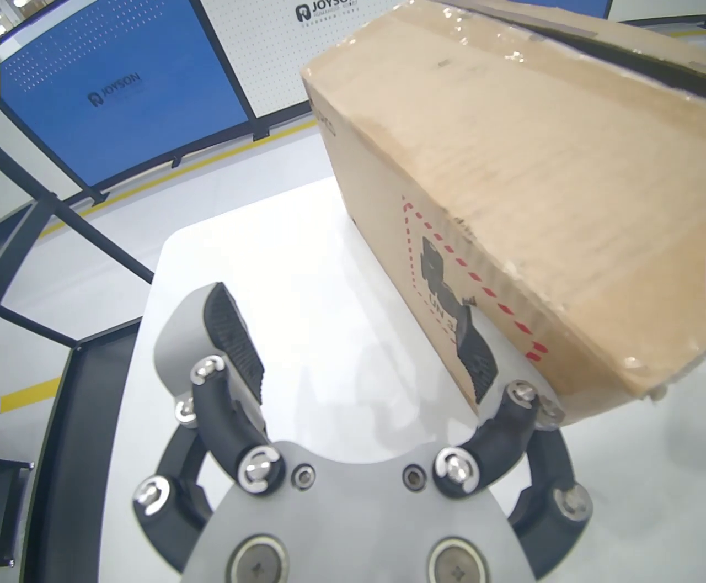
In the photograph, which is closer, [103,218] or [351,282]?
[351,282]

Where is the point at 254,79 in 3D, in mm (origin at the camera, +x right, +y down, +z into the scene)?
(-711, -1425, 1700)

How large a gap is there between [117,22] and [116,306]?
63.21 inches

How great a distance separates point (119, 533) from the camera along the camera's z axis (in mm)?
201

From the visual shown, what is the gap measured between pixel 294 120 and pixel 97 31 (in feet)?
4.07

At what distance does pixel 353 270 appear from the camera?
0.30 metres

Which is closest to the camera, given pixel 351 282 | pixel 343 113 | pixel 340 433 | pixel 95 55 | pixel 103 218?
pixel 343 113

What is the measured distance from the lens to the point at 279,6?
1.45 meters

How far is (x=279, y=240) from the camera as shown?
354mm

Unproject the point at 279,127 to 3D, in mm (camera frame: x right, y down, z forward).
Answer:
(-621, -1264, 1992)

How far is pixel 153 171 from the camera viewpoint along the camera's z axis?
6.669 feet

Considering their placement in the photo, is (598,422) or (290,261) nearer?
(598,422)

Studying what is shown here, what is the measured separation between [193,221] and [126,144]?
0.94m

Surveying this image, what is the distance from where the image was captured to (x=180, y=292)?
34.2 centimetres

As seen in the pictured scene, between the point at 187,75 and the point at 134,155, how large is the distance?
72.5cm

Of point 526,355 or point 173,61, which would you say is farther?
point 173,61

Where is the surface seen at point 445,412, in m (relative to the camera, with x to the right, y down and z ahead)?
(0.067, 0.095, 0.205)

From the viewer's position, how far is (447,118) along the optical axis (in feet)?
0.41

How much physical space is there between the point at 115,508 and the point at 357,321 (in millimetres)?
278

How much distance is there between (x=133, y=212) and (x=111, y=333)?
1.57 m

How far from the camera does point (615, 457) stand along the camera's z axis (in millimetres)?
163

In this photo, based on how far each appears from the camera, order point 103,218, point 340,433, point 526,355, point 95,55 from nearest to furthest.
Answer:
point 526,355, point 340,433, point 95,55, point 103,218

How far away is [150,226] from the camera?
1.62 meters
